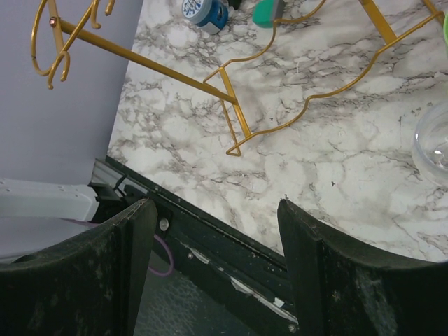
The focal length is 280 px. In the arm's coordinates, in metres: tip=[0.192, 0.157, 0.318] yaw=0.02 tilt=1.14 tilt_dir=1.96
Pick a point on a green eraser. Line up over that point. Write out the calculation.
Green eraser: at (268, 10)
Going straight down, the gripper lands at: (356, 206)
Gap right in the image ≈ -0.108 m
Gap up in the image ≈ 0.341 m
Image right, in the arm's axes = (cos(yaw), sin(yaw)) = (cos(0.02), sin(0.02)) = (1.000, 0.020)
Image up, in the arm's axes = (-sin(yaw), cos(yaw)) = (-0.020, 1.000)
Move = gap right × image right + gap up × image up = -0.108 × (1.000, 0.020) + 0.341 × (-0.020, 1.000) = (-0.115, 0.339) m
New position = tip + move = (0.192, 0.157) + (-0.115, 0.339) = (0.077, 0.496) m
Distance to move = √((-0.115)² + 0.339²) = 0.358 m
Lined up to begin with (within 0.02 m)? 0.358 ≥ 0.02, so no
